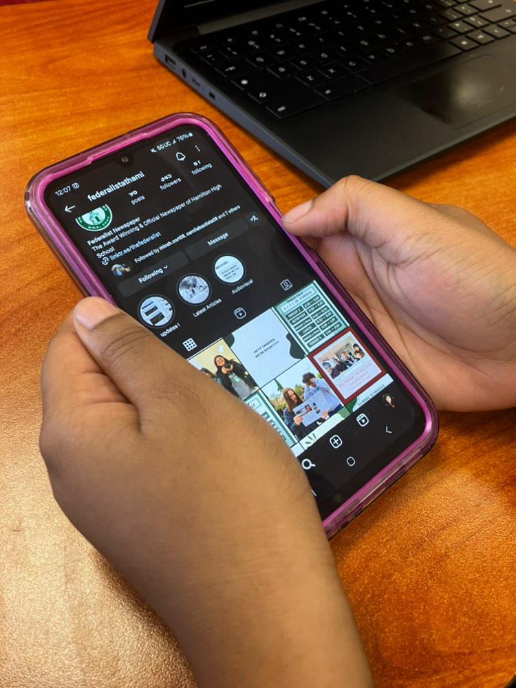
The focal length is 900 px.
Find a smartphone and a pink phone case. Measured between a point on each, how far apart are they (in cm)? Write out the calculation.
Smartphone: pixel (239, 298), depth ~ 33.1 cm
Pink phone case: pixel (307, 254), depth ~ 34.4 cm
Offset in the image plane ~ 3.1 cm
Depth offset = 34.4 - 33.1 = 1.3 cm
Total distance = sqrt(offset in the image plane**2 + depth offset**2) = sqrt(3.1**2 + 1.3**2) = 3.4 cm
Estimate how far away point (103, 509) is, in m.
0.26
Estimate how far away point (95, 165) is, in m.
0.33
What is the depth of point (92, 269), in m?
0.31
